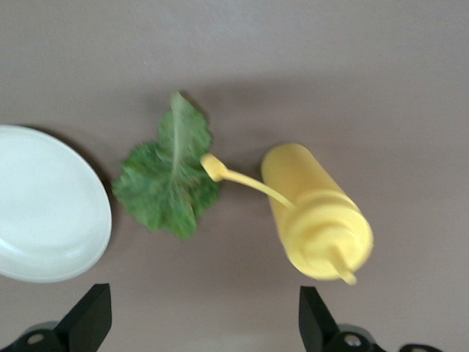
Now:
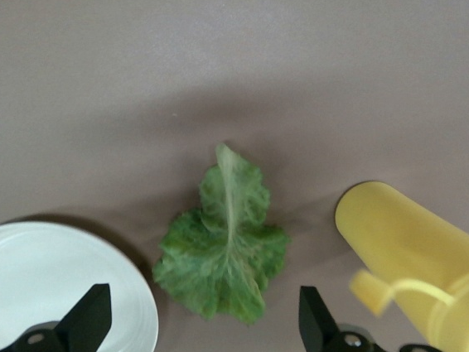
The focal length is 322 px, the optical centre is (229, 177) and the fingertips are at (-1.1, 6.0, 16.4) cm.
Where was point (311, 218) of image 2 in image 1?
[243, 164]
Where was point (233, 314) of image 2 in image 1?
[171, 231]
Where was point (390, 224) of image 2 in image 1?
[286, 167]
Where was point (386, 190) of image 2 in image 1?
[299, 148]
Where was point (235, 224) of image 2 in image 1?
[179, 156]
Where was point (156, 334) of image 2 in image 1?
[108, 233]
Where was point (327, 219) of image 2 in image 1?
[255, 167]
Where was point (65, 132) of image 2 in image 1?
[57, 62]
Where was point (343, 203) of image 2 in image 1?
[267, 155]
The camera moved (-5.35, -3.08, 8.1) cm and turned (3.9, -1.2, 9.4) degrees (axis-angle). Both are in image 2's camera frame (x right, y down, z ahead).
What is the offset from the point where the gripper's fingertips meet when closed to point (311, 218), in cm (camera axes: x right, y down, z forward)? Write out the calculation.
Same point in image 1: (243, 164)
Lens distortion: small
Without the rotation = (243, 164) rotated by (-3.9, 1.2, -9.4) degrees = (249, 183)
Shift in x = 249 − 311 = -62 px
Pixels from centre = 249 − 229 = 20 px
Depth = (focal length × move right − pixels from centre × move ahead) ÷ shift = (322 × (-5.35) − 20 × 8.1) ÷ (-62) = (-1722.7 − 162) ÷ (-62) = -1884.7 ÷ (-62) = 30.4 cm
Right of the camera = (x − centre x) × depth ÷ focal length = (311 − 229) × 30.4 ÷ 322 = 7.7 cm
Down from the camera = (y − centre y) × depth ÷ focal length = (218 − 177) × 30.4 ÷ 322 = 3.9 cm
From the fingertips = (right, down, depth) − fingertips = (7.7, 3.9, 30.4) − (-1.1, 6.0, 16.4) = (8.8, -2.1, 14.0) cm
Between the fingers? no
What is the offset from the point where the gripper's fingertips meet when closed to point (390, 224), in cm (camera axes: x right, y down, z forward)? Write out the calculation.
Same point in image 1: (286, 167)
Lens distortion: small
Without the rotation = (286, 167) rotated by (-3.9, 1.2, -9.4) degrees = (292, 179)
Shift in x = 292 − 390 = -98 px
Pixels from centre = 292 − 229 = 63 px
Depth = (focal length × move right − pixels from centre × move ahead) ÷ shift = (322 × (-5.35) − 63 × 8.1) ÷ (-98) = (-1722.7 − 510.3) ÷ (-98) = -2233 ÷ (-98) = 22.8 cm
Right of the camera ≈ 11.6 cm
Down from the camera ≈ 3.4 cm
From the fingertips = (right, down, depth) − fingertips = (11.6, 3.4, 22.8) − (-1.1, 6.0, 16.4) = (12.7, -2.6, 6.4) cm
Between the fingers? no
